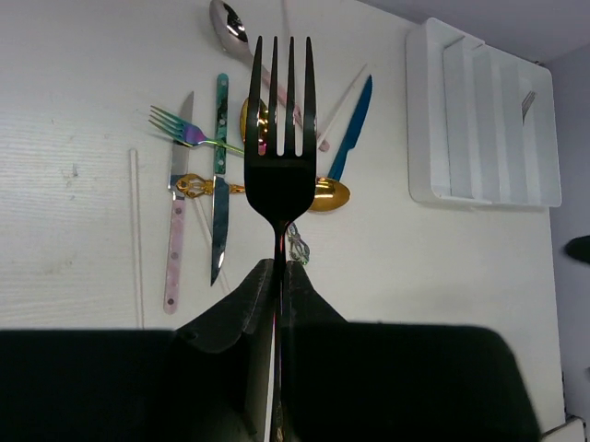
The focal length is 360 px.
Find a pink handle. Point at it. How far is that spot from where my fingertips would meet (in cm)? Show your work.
Where the fingertips would meet: at (278, 267), depth ≈ 14.9 cm
Pink handle: at (177, 220), depth ≈ 37.0 cm
Ahead = object depth - fingertip depth = 37.0 - 14.9 = 22.1 cm
Right of the fingertips ≈ -11.2 cm
Down from the fingertips ≈ -2.3 cm
Total distance = sqrt(ahead^2 + right^2 + down^2) = sqrt(22.1^2 + (-11.2)^2 + (-2.3)^2) = 24.9 cm
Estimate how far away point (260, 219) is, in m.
0.42
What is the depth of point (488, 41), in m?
0.65
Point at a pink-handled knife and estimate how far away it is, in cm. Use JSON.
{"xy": [179, 165], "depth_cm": 37.6}
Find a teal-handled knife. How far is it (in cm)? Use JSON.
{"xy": [219, 216], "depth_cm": 38.9}
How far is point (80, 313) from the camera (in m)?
0.33
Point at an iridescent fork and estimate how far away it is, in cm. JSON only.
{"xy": [179, 129], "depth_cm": 37.5}
